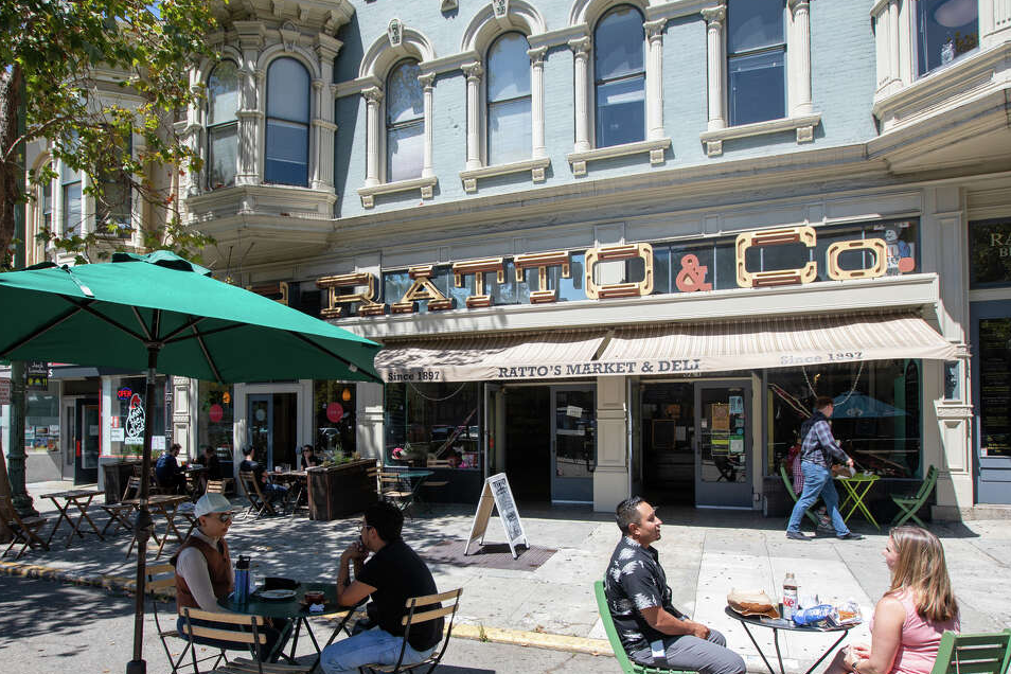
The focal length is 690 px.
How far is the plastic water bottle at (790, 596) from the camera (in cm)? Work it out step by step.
Edge pixels: (789, 572), (791, 620)
True size ≈ 27.9 cm
Size in the image = √((791 − 789)² + (620 − 572)²) = 48 px
Distance from the camera = focal length × true size ÷ size in the image = 690 × 27.9 ÷ 48 = 401.1 cm
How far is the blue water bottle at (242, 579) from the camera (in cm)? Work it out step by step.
Edge pixels: (243, 555), (241, 604)
True size ≈ 30.4 cm
Size in the image = √((243 − 241)² + (604 − 555)²) = 49 px
Distance from the camera = focal length × true size ÷ size in the image = 690 × 30.4 ÷ 49 = 428.1 cm
